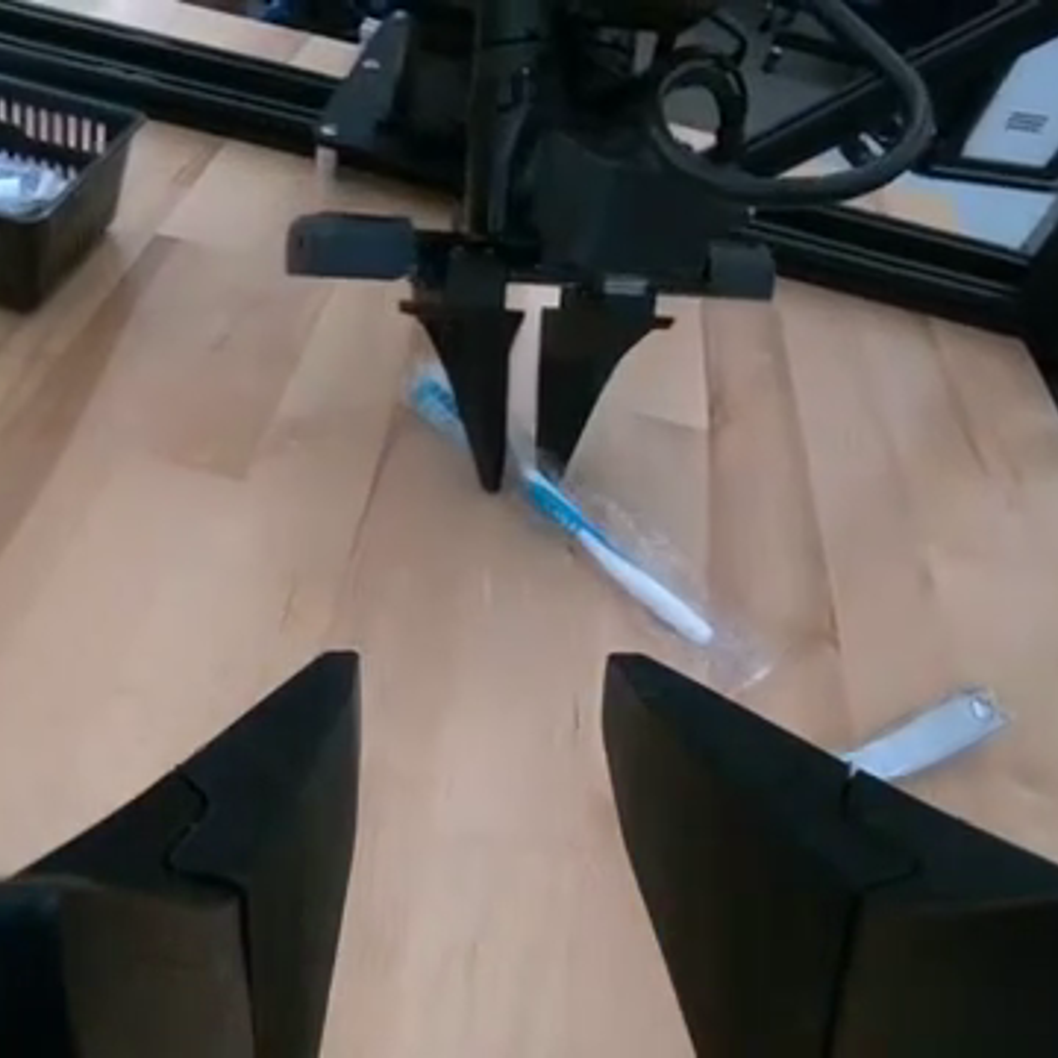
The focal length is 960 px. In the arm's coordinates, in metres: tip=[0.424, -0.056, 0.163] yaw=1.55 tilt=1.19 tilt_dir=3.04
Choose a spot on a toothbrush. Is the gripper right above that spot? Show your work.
Toothbrush: at (580, 530)
Going straight down, the gripper lands: below the image
Offset right in the image ~ 0.085 m
Offset up in the image ~ 0.202 m
Image right, in the arm's axes = (cos(yaw), sin(yaw)) = (cos(1.55), sin(1.55)) = (0.021, 1.000)
Image up, in the arm's axes = (-sin(yaw), cos(yaw)) = (-1.000, 0.021)
Move = offset right * image right + offset up * image up = 0.085 * (0.021, 1.000) + 0.202 * (-1.000, 0.021) = (-0.200, 0.089) m
Goal = tip + move = (0.424, -0.056) + (-0.200, 0.089) = (0.224, 0.033) m
Length of the move = sqrt((-0.200)**2 + 0.089**2) = 0.219 m
Lined up (within 0.02 m)? 0.219 >= 0.02, so no
